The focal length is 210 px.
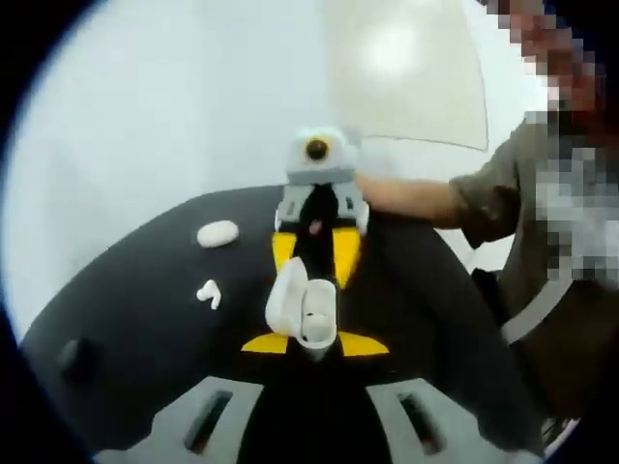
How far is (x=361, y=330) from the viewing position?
13.3 cm

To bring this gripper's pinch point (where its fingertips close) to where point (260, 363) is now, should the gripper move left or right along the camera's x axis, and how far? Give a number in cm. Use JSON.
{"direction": "left", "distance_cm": 2.1}

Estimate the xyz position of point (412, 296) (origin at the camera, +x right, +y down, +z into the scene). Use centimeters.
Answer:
(8.3, 5.0, 15.7)

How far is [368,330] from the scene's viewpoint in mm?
132

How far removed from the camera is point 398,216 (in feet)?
1.014

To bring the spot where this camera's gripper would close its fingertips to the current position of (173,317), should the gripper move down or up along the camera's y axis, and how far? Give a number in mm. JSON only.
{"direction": "down", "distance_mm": 23}

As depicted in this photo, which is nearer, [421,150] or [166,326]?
[166,326]

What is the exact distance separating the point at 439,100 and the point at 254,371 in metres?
0.765

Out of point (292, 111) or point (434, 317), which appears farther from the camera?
point (292, 111)

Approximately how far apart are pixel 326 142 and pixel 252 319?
0.179 metres

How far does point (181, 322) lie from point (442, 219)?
0.365 meters

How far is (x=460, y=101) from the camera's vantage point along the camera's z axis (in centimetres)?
43.8

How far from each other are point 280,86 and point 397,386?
0.721m

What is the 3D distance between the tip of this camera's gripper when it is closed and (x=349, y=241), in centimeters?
6.6

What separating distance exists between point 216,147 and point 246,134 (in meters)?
0.129

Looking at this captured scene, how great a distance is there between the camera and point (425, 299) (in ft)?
0.497

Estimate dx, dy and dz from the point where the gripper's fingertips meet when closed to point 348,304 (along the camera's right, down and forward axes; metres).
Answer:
(0.029, 0.003, 0.034)

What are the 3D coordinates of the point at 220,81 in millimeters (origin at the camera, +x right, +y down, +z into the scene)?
(-337, -550, 502)

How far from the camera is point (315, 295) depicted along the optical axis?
118mm

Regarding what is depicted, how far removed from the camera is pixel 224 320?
14.7cm

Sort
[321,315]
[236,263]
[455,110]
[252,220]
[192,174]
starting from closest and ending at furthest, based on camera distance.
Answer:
[321,315] < [236,263] < [252,220] < [455,110] < [192,174]

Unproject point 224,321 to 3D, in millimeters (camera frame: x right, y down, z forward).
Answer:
(-75, 68, 146)

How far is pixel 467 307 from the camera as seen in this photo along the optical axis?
13.1 cm

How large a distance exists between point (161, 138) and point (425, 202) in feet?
2.394

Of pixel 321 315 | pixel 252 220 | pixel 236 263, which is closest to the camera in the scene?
pixel 321 315

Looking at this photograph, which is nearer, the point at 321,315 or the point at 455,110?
the point at 321,315

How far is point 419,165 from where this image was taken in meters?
0.577
